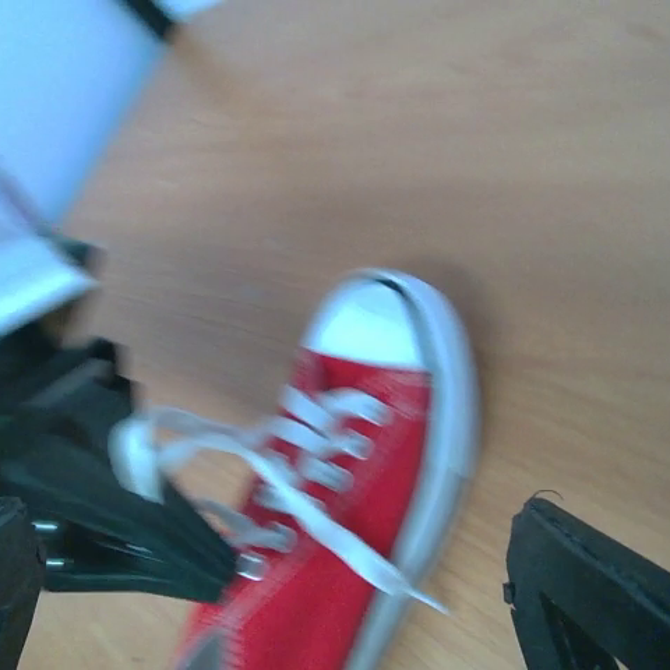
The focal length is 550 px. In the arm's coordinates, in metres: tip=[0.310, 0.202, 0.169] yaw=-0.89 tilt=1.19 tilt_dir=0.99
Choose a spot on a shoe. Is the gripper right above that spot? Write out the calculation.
Shoe: pixel (362, 464)
Going straight down, the gripper lands at: (537, 637)
Gap right in the picture ≈ -0.037 m
Gap up in the picture ≈ 0.059 m
Picture right, in the arm's axes = (cos(yaw), sin(yaw)) = (cos(-0.89), sin(-0.89)) = (0.629, -0.777)
Picture up, in the arm's axes = (-sin(yaw), cos(yaw)) = (0.777, 0.629)
Move = gap right × picture right + gap up × picture up = -0.037 × (0.629, -0.777) + 0.059 × (0.777, 0.629) = (0.023, 0.066) m
Goal = tip + move = (0.310, 0.202) + (0.023, 0.066) = (0.333, 0.268) m
Length of the move = √(0.023² + 0.066²) = 0.070 m
Lined up (within 0.02 m)? 0.070 ≥ 0.02, so no
